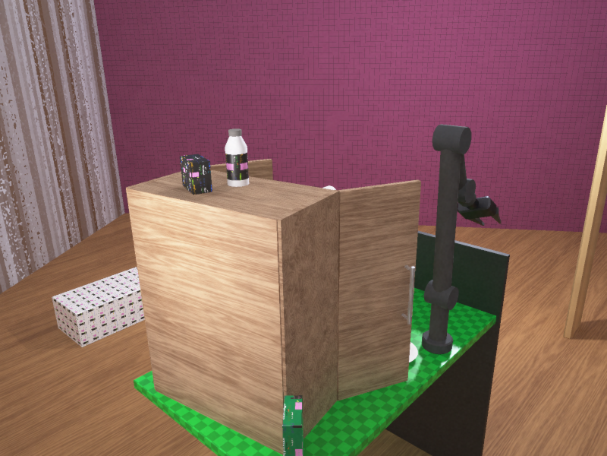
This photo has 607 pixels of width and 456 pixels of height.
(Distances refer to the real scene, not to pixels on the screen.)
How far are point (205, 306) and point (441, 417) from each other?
4.250ft

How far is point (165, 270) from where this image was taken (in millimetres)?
1205

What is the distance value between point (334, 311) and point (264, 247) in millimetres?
322

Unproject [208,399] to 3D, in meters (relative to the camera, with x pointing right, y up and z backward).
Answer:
(-0.239, -0.429, -1.267)

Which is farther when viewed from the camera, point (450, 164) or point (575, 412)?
point (575, 412)

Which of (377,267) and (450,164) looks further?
(450,164)

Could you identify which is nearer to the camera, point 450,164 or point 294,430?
point 294,430

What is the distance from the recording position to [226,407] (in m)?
1.235

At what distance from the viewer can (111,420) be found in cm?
233.8

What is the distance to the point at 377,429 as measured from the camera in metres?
1.250

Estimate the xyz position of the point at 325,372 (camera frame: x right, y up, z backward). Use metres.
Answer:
(0.053, -0.357, -1.250)

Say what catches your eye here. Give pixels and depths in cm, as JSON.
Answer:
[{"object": "box", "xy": [196, 174], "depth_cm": 112.0}, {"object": "bottle", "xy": [237, 159], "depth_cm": 116.7}]

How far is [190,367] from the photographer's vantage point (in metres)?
1.267

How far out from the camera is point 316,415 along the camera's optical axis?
49.33 inches

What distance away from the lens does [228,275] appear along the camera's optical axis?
1.088 metres

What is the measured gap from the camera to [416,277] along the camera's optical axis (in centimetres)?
191.9

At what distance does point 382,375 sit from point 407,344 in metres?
0.107

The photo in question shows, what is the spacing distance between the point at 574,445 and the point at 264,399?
1.686 meters
